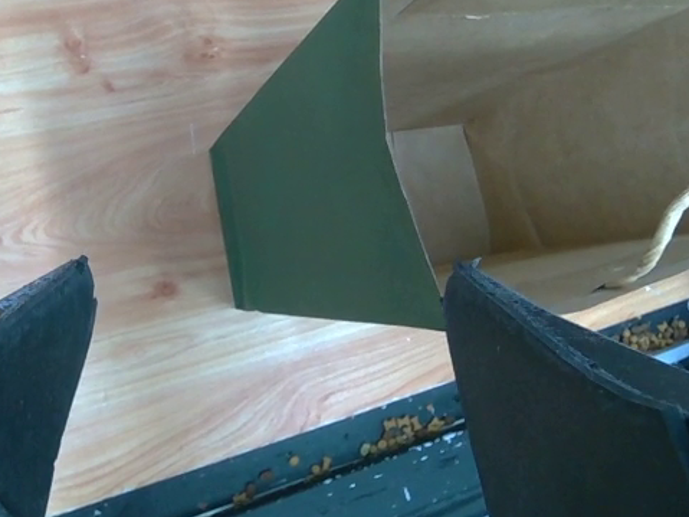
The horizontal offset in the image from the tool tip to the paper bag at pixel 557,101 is 17.8 centimeters right.
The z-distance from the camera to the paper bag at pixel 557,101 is 38.8 centimeters.
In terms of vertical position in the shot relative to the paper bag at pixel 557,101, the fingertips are further down.
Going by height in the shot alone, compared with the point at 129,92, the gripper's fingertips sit lower.
